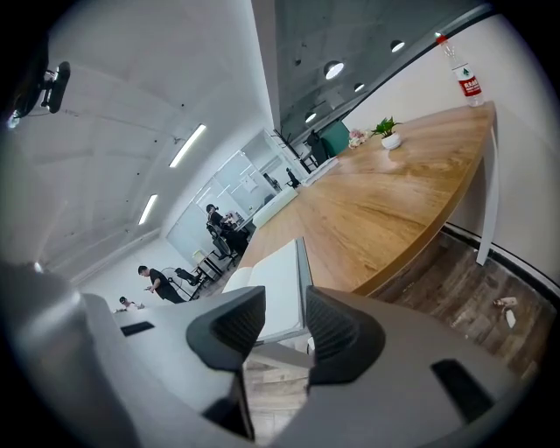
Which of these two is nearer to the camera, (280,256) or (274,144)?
(280,256)

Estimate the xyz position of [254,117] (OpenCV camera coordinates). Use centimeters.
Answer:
(-80.6, -294.2, 311.9)

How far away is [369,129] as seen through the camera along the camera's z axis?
65.1 centimetres

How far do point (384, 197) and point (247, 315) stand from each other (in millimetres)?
262

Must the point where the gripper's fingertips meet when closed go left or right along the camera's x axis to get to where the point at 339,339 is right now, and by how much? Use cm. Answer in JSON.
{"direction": "right", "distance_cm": 3.9}

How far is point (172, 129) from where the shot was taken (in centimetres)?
229.0

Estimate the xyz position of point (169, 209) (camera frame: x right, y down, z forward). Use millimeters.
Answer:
(-3908, -438, 3741)

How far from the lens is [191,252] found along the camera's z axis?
417.5 cm

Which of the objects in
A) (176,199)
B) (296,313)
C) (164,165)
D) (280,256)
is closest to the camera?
(296,313)

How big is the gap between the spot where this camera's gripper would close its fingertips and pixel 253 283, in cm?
19.8

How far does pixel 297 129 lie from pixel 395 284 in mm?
5974

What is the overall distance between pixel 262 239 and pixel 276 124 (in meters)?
3.65

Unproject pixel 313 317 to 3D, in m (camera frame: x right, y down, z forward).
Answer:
(0.023, 0.072, 0.087)

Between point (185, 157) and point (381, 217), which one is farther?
point (185, 157)

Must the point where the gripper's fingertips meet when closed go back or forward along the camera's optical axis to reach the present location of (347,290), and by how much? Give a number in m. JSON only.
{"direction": "forward", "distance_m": 0.023}

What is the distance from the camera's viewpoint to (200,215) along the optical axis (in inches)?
154.57

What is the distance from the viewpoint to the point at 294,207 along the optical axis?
0.58 metres

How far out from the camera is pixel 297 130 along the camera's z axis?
4.72 meters

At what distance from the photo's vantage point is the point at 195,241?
4102mm

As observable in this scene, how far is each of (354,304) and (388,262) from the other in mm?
90

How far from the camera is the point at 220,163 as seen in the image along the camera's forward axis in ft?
11.57

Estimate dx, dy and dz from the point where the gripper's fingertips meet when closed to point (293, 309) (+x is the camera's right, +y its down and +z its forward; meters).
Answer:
(0.021, 0.058, 0.044)

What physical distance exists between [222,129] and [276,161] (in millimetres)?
1948

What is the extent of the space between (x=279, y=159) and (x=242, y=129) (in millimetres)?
1530

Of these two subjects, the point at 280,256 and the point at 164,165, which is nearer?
the point at 280,256

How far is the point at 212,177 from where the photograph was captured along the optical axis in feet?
11.94

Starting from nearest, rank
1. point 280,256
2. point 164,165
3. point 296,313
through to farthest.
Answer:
1. point 296,313
2. point 280,256
3. point 164,165
